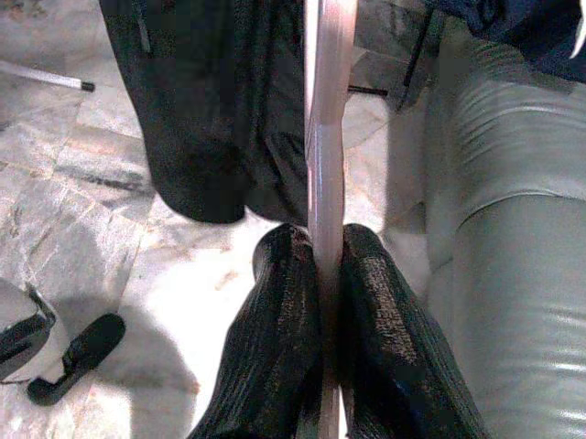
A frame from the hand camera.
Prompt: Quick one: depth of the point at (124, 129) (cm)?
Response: Roughly 90.0 centimetres

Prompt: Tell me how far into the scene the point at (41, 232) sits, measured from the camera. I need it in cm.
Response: Roughly 77.8 centimetres

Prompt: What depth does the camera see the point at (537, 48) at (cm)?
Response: Roughly 44.1 centimetres

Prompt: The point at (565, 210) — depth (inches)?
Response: Roughly 17.5 inches

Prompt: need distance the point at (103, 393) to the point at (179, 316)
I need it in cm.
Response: Roughly 18.1 centimetres

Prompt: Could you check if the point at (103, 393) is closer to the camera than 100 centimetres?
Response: Yes

